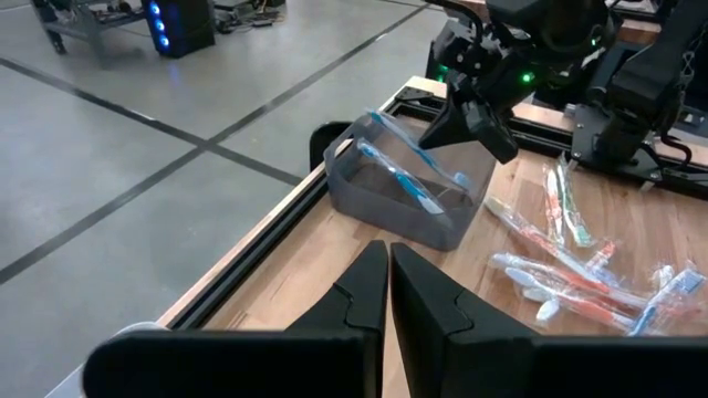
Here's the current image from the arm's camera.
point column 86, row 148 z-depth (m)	2.1
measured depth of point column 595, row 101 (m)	0.7
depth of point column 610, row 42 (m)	0.3
